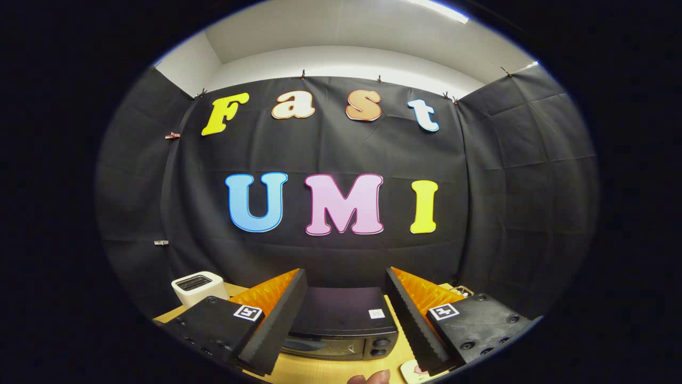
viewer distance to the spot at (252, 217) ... 737 mm
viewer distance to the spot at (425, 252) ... 823 mm
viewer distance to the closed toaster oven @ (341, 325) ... 252 mm
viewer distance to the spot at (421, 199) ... 839 mm
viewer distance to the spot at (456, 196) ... 872 mm
